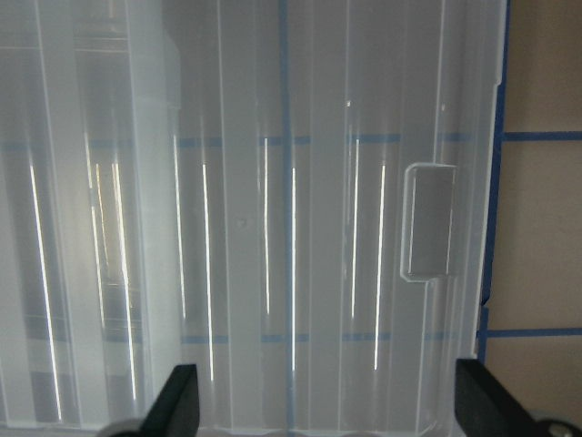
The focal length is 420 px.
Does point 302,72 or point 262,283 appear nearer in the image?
point 302,72

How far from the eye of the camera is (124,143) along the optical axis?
1.522ft

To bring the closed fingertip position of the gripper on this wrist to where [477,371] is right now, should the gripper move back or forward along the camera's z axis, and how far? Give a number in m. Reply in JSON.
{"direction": "back", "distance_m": 0.027}

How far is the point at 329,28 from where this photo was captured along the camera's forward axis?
44.8cm

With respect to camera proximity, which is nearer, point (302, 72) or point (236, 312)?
point (302, 72)

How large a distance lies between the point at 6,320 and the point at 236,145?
1.135 ft

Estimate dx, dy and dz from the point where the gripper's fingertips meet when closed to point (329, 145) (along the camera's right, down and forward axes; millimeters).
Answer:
(29, -139, 311)

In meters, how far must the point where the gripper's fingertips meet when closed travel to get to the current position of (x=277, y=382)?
0.396

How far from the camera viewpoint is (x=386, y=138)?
0.471 metres

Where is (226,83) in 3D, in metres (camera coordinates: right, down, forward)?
(-0.071, -0.146, 0.458)

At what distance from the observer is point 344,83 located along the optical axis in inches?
18.07

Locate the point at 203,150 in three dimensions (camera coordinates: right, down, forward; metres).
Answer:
(-0.100, -0.076, 0.471)

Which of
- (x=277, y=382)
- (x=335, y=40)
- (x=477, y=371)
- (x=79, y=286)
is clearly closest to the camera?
(x=477, y=371)

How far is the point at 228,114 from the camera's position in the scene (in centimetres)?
46.4

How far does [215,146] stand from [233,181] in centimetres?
4.3

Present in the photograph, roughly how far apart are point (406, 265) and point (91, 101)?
1.303ft

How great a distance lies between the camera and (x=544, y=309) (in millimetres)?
512

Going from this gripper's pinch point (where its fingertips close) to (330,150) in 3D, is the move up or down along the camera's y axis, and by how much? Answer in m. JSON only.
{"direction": "up", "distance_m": 0.133}

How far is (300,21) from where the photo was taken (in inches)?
17.57

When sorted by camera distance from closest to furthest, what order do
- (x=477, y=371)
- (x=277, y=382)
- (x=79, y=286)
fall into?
(x=477, y=371) → (x=79, y=286) → (x=277, y=382)

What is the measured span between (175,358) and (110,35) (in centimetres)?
37.0

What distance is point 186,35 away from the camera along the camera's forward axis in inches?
17.59

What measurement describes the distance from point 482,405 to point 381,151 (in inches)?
14.79

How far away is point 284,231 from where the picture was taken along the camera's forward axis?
490 millimetres

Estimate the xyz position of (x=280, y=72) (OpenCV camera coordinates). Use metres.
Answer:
(-0.013, -0.157, 0.456)

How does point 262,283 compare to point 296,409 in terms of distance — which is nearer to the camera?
point 262,283

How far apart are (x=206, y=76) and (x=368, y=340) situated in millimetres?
359
